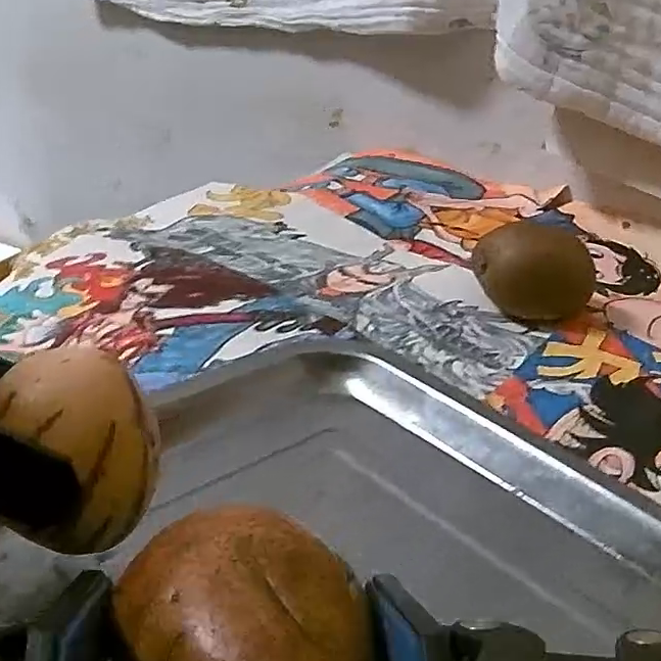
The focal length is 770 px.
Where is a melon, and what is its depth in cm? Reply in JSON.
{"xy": [83, 461], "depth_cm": 17.9}
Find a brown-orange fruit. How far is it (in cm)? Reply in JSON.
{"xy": [251, 647], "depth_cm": 11.3}
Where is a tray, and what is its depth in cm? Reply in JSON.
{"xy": [588, 519], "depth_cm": 23.9}
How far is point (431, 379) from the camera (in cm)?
29.5
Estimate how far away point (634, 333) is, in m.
0.37
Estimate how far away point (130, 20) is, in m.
0.74
